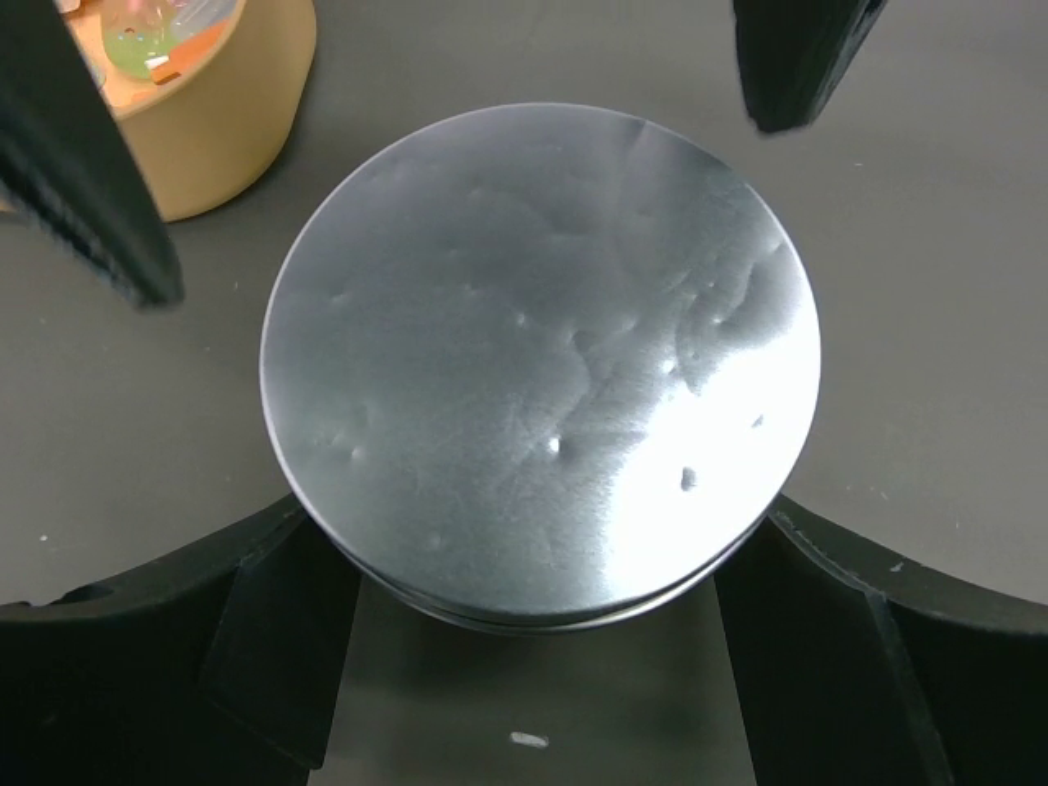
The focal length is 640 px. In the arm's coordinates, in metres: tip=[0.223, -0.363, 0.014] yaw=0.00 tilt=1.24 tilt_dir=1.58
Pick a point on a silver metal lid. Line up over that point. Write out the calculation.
Silver metal lid: at (541, 351)
Going straight down, the gripper lands at: (536, 476)
Offset right in the picture ≈ 0.003 m
Offset up in the picture ≈ 0.002 m
Picture right, in the arm's axes = (cos(yaw), sin(yaw)) = (cos(0.00), sin(0.00)) = (1.000, 0.000)
Picture up, in the arm's axes = (-sin(yaw), cos(yaw)) = (0.000, 1.000)
Move = offset right × picture right + offset up × picture up = 0.003 × (1.000, 0.000) + 0.002 × (0.000, 1.000) = (0.003, 0.002) m
New position = tip + move = (0.223, -0.363) + (0.003, 0.002) = (0.226, -0.361) m
Distance to move = √(0.003² + 0.002²) = 0.004 m
Lined up before moving (within 0.02 m)? 0.004 < 0.02, so yes
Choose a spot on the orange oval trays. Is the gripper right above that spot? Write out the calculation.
Orange oval trays: at (231, 133)
Going straight down, the gripper lands at: (536, 476)
Offset right in the picture ≈ -0.075 m
Offset up in the picture ≈ 0.081 m
Picture right, in the arm's axes = (cos(yaw), sin(yaw)) = (cos(0.00), sin(0.00)) = (1.000, 0.000)
Picture up, in the arm's axes = (-sin(yaw), cos(yaw)) = (0.000, 1.000)
Move = offset right × picture right + offset up × picture up = -0.075 × (1.000, 0.000) + 0.081 × (0.000, 1.000) = (-0.075, 0.081) m
New position = tip + move = (0.223, -0.363) + (-0.075, 0.081) = (0.148, -0.282) m
Distance to move = √((-0.075)² + 0.081²) = 0.110 m
Lined up (within 0.02 m)? 0.110 ≥ 0.02, so no
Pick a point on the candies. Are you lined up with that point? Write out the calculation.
Candies: at (156, 33)
Going straight down, the gripper lands at: (536, 476)
Offset right in the picture ≈ -0.107 m
Offset up in the picture ≈ 0.123 m
Picture right, in the arm's axes = (cos(yaw), sin(yaw)) = (cos(0.00), sin(0.00)) = (1.000, 0.000)
Picture up, in the arm's axes = (-sin(yaw), cos(yaw)) = (0.000, 1.000)
Move = offset right × picture right + offset up × picture up = -0.107 × (1.000, 0.000) + 0.123 × (0.000, 1.000) = (-0.107, 0.123) m
New position = tip + move = (0.223, -0.363) + (-0.107, 0.123) = (0.116, -0.240) m
Distance to move = √((-0.107)² + 0.123²) = 0.163 m
Lined up (within 0.02 m)? 0.163 ≥ 0.02, so no
